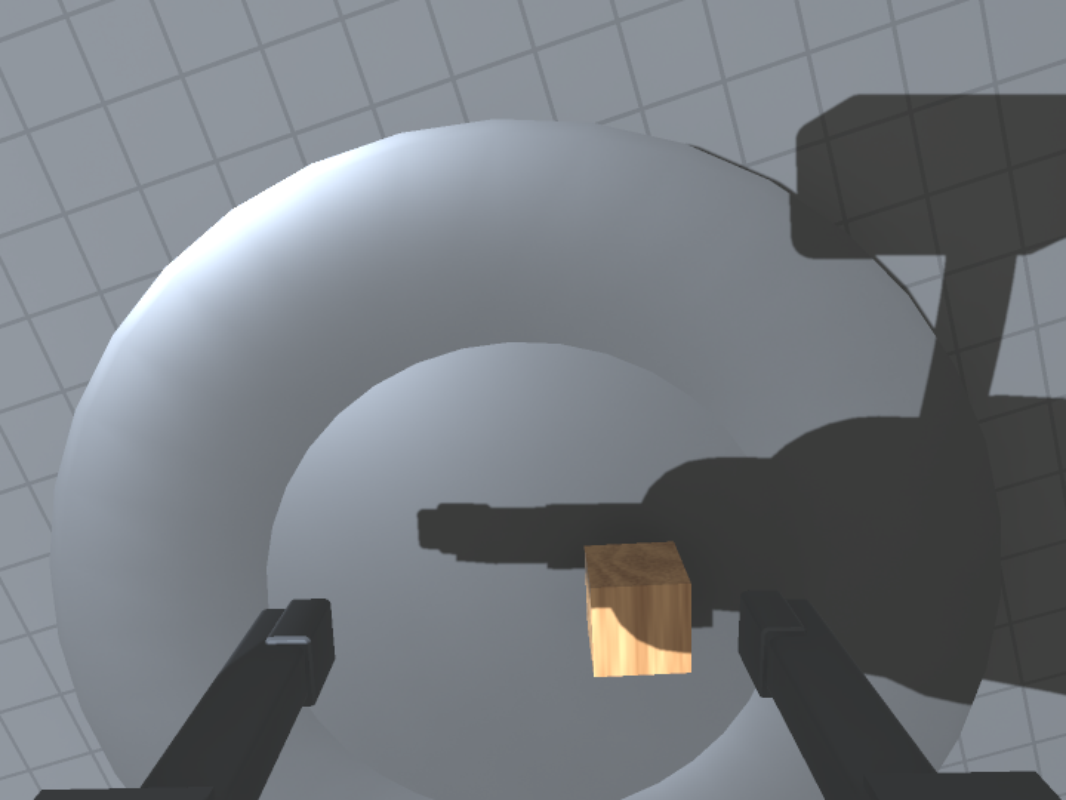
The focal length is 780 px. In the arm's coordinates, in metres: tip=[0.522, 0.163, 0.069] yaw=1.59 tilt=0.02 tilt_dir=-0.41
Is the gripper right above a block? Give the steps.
Block: pixel (638, 609)
Spot straight below the gripper: (535, 517)
Gap right in the picture ≈ 0.025 m
Gap up in the picture ≈ -0.014 m
Picture right, in the arm's axes = (cos(yaw), sin(yaw)) = (cos(1.59), sin(1.59)) = (-0.019, 1.000)
Picture up, in the arm's axes = (-sin(yaw), cos(yaw)) = (-1.000, -0.019)
Move = gap right × picture right + gap up × picture up = 0.025 × (-0.019, 1.000) + (-0.014) × (-1.000, -0.019) = (0.014, 0.025) m
Target = tip + move = (0.522, 0.163) + (0.014, 0.025) = (0.536, 0.188) m
Distance to move = √(0.014² + 0.025²) = 0.029 m
Lined up (within 0.02 m)? 0.029 ≥ 0.02, so no
